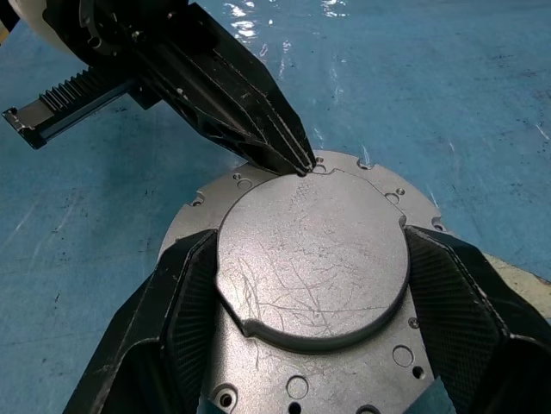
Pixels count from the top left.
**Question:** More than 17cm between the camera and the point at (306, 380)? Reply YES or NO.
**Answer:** NO.

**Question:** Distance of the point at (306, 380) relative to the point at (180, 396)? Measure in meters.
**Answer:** 0.028

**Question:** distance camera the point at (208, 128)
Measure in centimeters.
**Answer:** 11.5

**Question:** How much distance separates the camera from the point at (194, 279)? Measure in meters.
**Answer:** 0.077

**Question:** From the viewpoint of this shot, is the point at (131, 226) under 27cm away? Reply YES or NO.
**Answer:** YES.

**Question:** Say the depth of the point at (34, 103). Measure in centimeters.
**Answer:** 11.4

